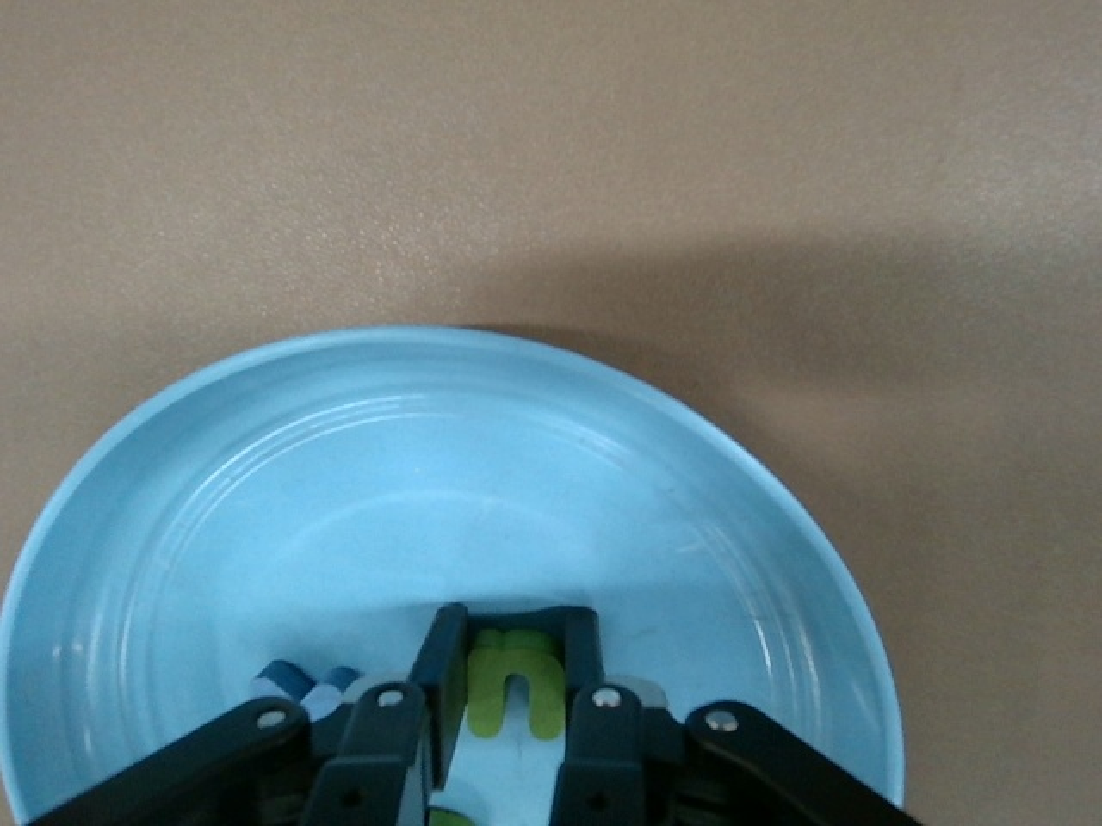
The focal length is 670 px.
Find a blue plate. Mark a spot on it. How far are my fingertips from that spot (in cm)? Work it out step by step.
Where the fingertips would meet: at (514, 672), depth ≈ 16.4 cm
Blue plate: at (724, 499), depth ≈ 13.8 cm
Ahead = object depth - fingertip depth = 13.8 - 16.4 = -2.6 cm
Right of the fingertips ≈ 4.5 cm
Down from the fingertips ≈ -4.6 cm
Straight-line distance = sqrt(ahead^2 + right^2 + down^2) = sqrt((-2.6)^2 + 4.5^2 + (-4.6)^2) = 6.9 cm
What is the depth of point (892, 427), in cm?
14.7
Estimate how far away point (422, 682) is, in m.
0.126
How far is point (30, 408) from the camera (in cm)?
16.3
